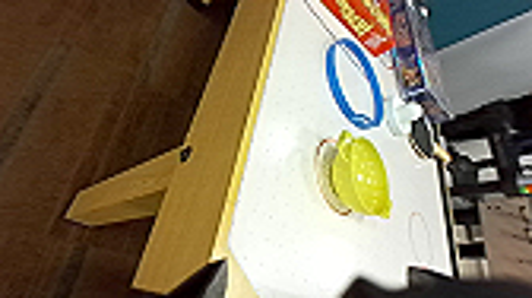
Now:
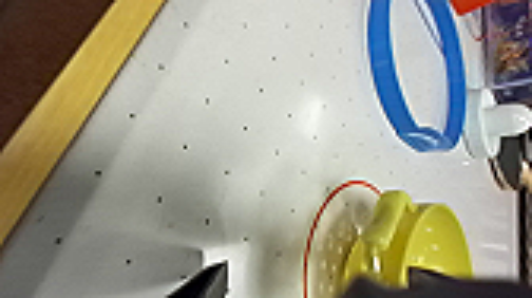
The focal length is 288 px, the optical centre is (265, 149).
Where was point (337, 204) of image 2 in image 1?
[324, 146]
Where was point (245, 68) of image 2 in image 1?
[285, 90]
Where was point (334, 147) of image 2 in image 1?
[319, 122]
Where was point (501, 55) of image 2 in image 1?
[405, 76]
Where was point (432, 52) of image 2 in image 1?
[358, 79]
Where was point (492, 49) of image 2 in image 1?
[400, 73]
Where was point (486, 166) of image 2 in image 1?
[407, 143]
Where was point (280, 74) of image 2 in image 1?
[296, 92]
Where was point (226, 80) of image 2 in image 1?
[280, 95]
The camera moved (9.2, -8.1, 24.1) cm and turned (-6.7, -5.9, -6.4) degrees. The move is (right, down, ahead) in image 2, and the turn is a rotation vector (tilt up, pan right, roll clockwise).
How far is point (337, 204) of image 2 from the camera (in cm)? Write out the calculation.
Same point in image 1: (324, 146)
Lens distortion: small
Without the rotation = (324, 146) rotated by (6.7, 5.9, 6.4) degrees = (358, 120)
Parallax in y = 120 - 204 = -84 px
Pixels from centre = 120 - 149 = -29 px
Depth = (focal length · move down - pixels from centre · move ahead) / parallax = (288 · (-8.1) - (-29) · 24.1) / (-84) = (-2332.8 - (-698.9)) / (-84) = -1633.9 / (-84) = 19.5 cm
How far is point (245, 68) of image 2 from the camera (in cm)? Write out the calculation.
Same point in image 1: (285, 90)
Lens distortion: small
Without the rotation = (285, 90) rotated by (6.7, 5.9, 6.4) degrees = (325, 57)
Parallax in x = 325 - 245 = 80 px
Pixels from centre = 325 - 265 = 60 px
Depth = (focal length · move right - pixels from centre · move ahead) / parallax = (288 · 9.2 - 60 · 24.1) / 80 = (2649.6 - 1446) / 80 = 1203.6 / 80 = 15.0 cm
